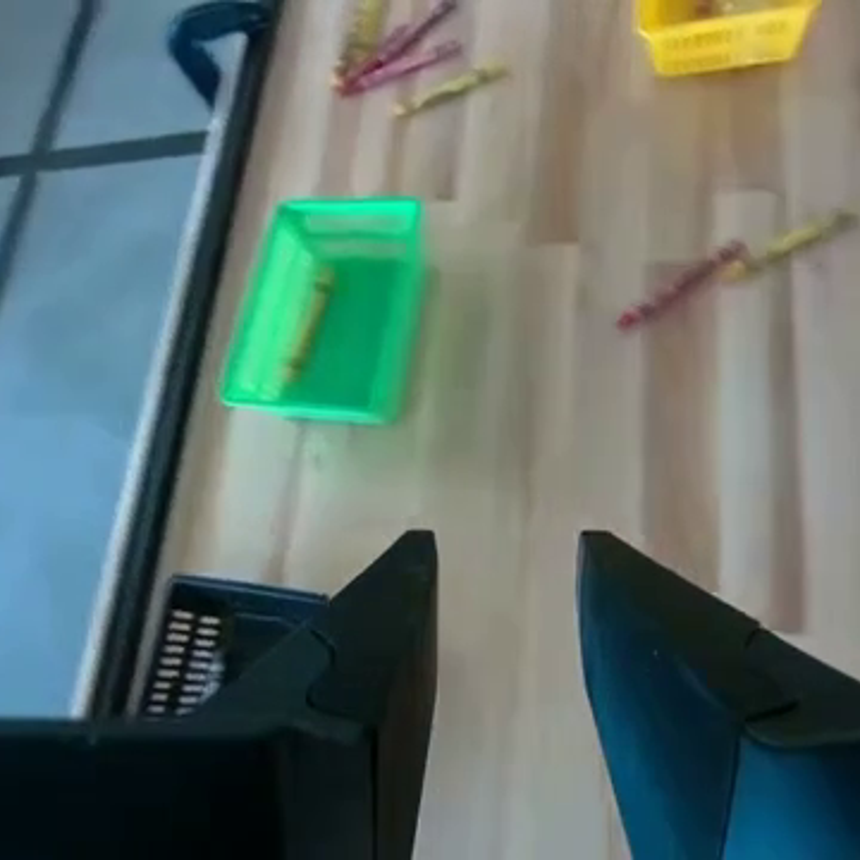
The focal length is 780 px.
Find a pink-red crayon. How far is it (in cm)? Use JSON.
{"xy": [734, 249], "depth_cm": 48.5}
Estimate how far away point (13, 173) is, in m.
2.110
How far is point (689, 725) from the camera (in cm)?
6.8
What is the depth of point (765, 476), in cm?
43.4
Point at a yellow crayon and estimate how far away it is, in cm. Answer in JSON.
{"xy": [483, 72], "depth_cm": 59.5}
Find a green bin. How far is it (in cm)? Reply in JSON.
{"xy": [352, 240], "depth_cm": 54.5}
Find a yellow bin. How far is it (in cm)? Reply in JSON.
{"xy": [713, 44], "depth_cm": 50.1}
